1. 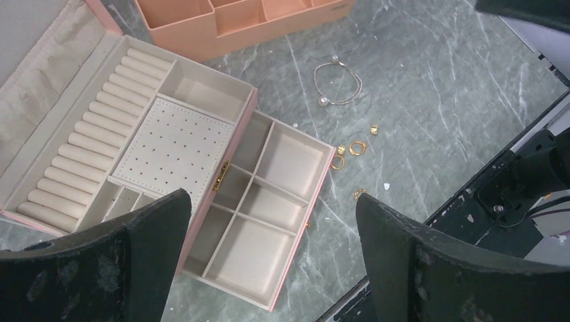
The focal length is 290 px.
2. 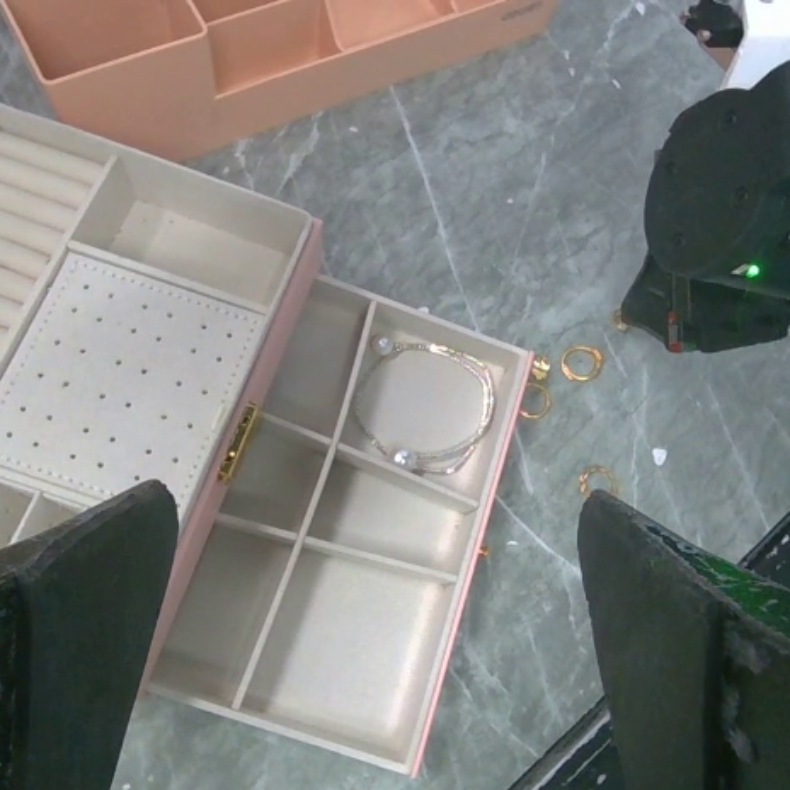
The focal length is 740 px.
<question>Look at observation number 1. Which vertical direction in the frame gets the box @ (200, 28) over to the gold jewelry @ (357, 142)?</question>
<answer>down</answer>
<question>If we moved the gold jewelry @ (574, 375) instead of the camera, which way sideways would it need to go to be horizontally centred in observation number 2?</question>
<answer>left</answer>
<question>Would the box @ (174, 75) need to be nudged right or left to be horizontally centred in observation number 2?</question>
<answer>right</answer>
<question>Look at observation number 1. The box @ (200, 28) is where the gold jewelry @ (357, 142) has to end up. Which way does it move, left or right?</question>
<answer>left</answer>
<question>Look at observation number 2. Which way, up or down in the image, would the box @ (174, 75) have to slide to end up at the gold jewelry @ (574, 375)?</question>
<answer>down</answer>
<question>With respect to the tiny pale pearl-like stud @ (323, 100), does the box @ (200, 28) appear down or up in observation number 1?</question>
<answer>up</answer>
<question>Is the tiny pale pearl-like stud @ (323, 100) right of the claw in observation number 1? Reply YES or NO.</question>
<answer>YES</answer>
